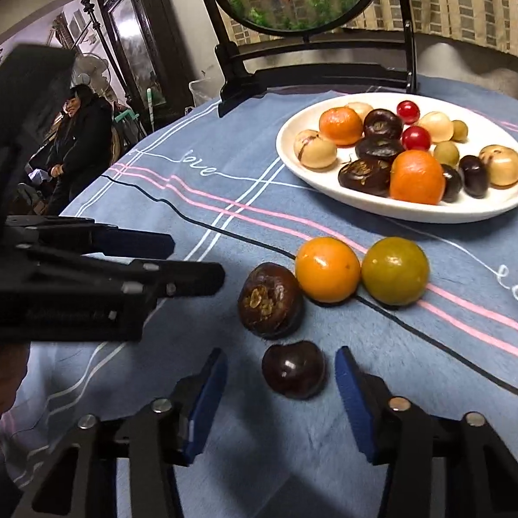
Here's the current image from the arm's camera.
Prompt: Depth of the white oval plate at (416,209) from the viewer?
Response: I'd say 5.6 inches.

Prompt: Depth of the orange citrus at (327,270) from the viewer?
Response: I'd say 5.5 inches.

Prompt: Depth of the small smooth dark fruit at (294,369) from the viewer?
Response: I'd say 4.7 inches.

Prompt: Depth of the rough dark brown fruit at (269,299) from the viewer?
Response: I'd say 5.6 inches.

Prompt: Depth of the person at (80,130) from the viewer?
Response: I'd say 43.6 inches.

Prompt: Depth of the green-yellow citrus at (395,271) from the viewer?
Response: I'd say 5.1 inches.

